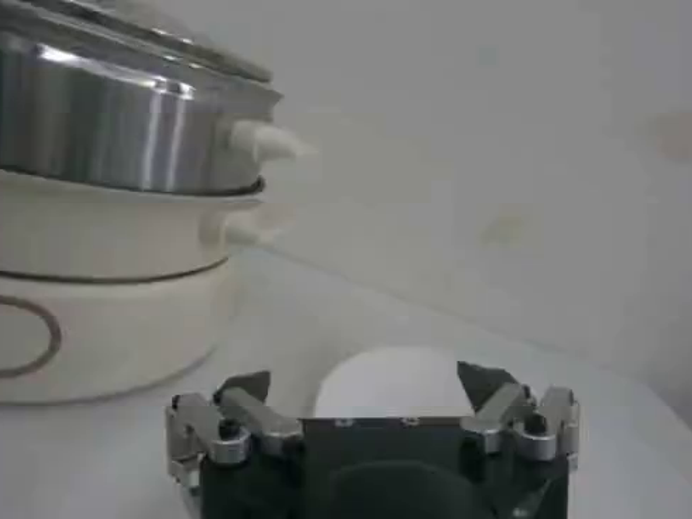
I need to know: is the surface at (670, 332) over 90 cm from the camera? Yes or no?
No

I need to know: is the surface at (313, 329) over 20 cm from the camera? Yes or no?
Yes

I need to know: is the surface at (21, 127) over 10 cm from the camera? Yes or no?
Yes

